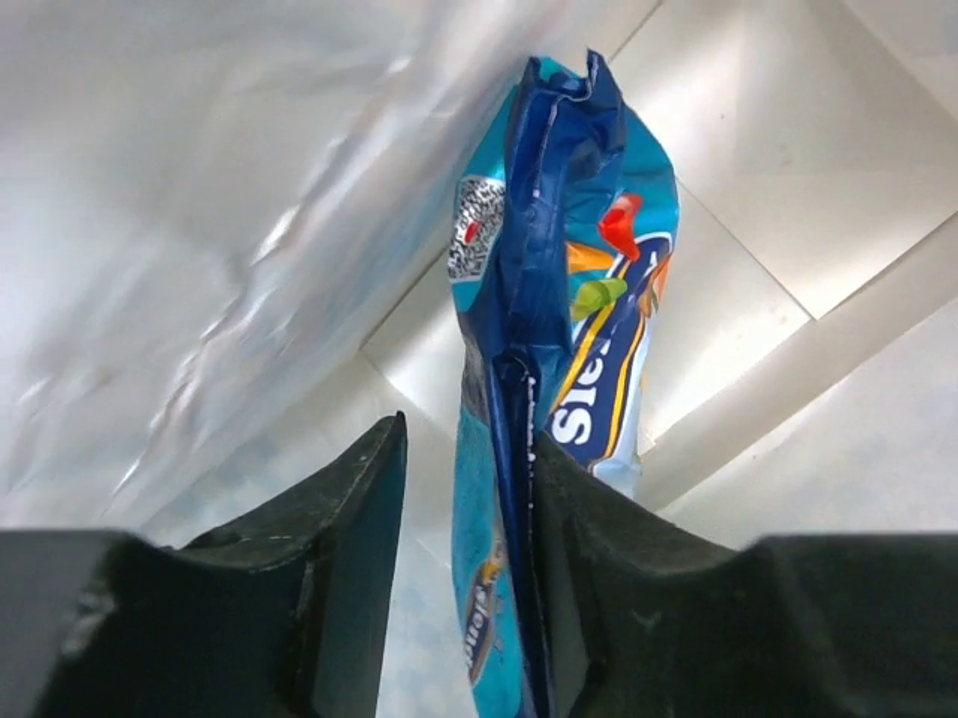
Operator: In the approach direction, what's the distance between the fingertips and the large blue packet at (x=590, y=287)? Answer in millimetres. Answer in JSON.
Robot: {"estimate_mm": 33}
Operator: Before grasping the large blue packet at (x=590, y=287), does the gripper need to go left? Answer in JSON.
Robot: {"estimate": false}
